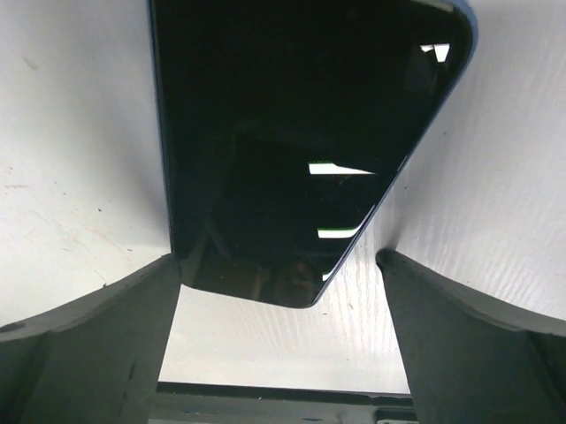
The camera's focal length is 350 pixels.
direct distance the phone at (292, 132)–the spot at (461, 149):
2 in.
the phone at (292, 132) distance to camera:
4 in.
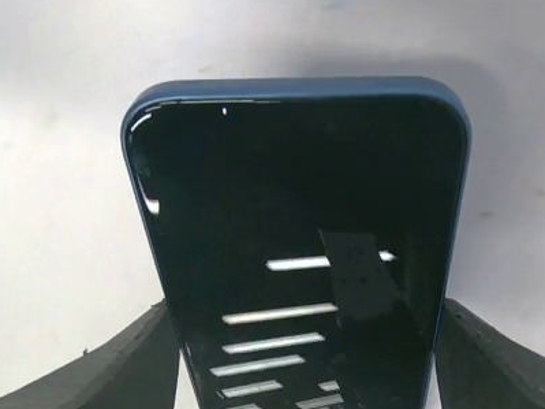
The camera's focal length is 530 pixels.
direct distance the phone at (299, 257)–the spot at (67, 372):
2 in.
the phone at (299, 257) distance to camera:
5 in.
